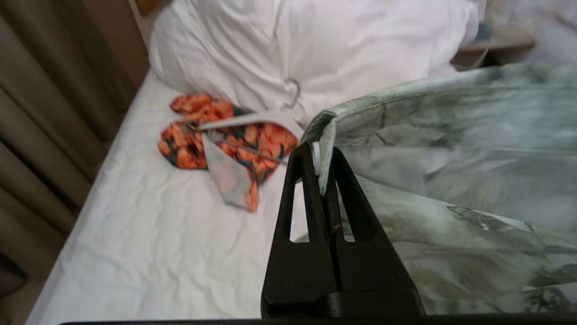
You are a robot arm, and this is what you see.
point (220, 266) depth from viewpoint (cm):
61
farther one between point (1, 209) and the orange floral garment at (217, 134):
point (1, 209)
lens-to-point (118, 234) distance (cm):
67
distance from camera to point (529, 47) (cm):
130
